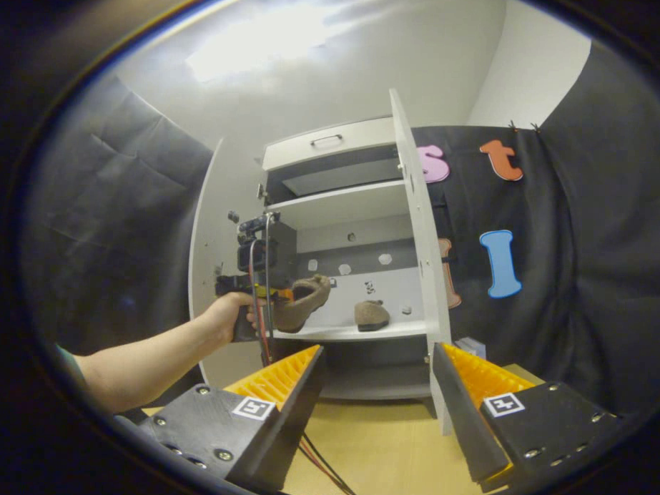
- What's the depth of the point at [528, 310] in this frame?
- ~65.0 centimetres.
- distance camera the point at [538, 121]
- ~73.1 centimetres.
- Estimate how far the point at [546, 238] lies from the point at [213, 119] in the physical scene.
- ~288.5 centimetres.
- the depth at the point at [185, 263]?
- ~109.4 centimetres.
- How much farther away does the point at [213, 119] sit than the point at [546, 238]?
- ~115.1 centimetres.
- how far away is the point at [549, 295] from the camera in this shot
- ~61.8 centimetres.
